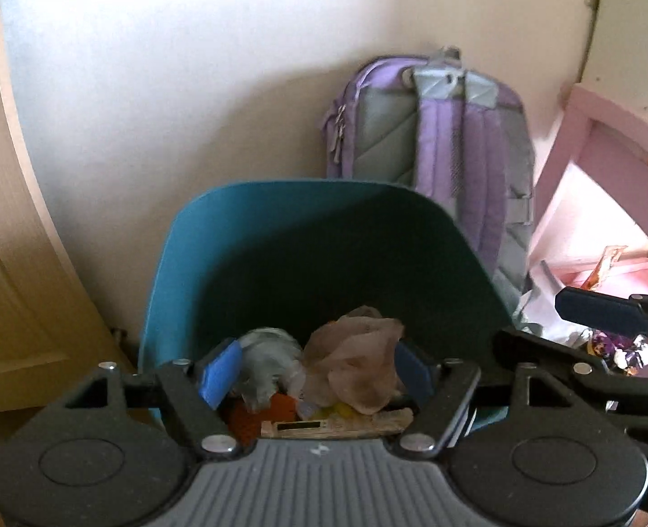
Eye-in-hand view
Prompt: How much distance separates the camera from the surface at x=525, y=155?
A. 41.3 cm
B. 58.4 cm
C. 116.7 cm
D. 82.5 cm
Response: A. 41.3 cm

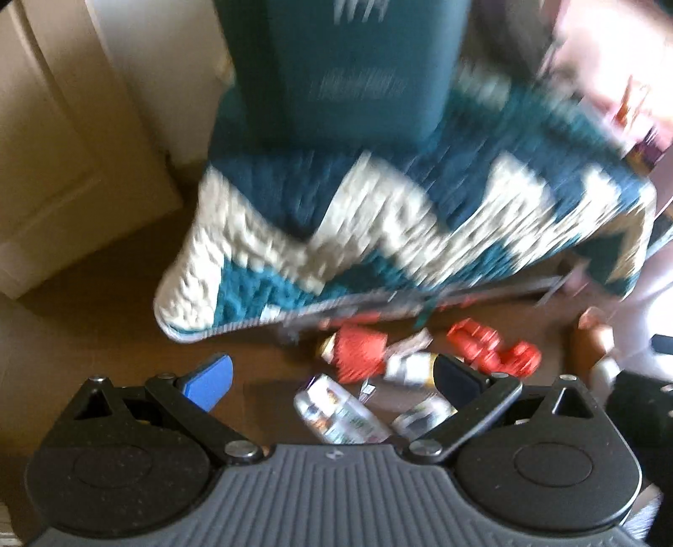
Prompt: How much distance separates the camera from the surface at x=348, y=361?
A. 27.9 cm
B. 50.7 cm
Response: B. 50.7 cm

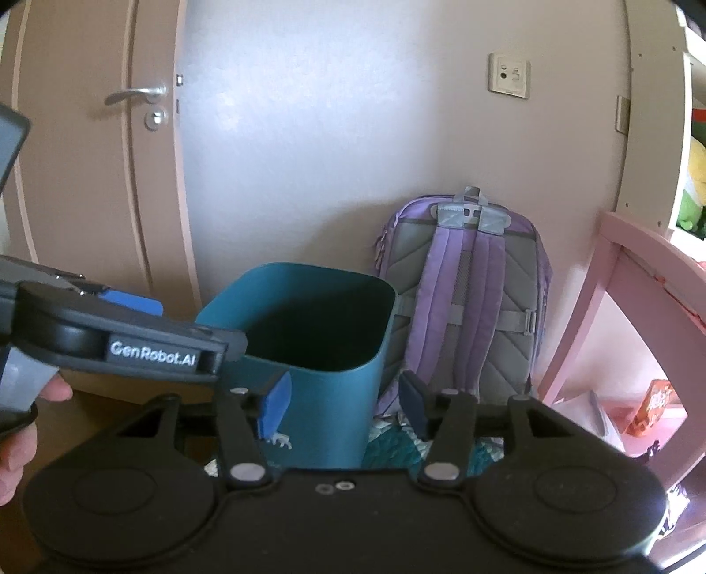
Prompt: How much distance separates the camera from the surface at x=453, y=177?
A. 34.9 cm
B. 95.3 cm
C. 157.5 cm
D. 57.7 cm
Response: D. 57.7 cm

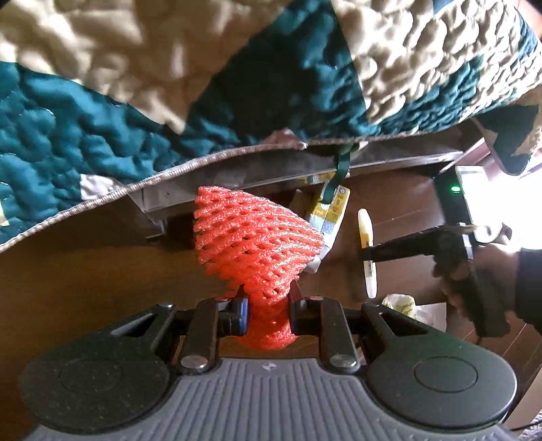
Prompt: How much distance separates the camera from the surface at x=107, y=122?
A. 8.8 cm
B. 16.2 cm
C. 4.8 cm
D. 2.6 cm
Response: A. 8.8 cm

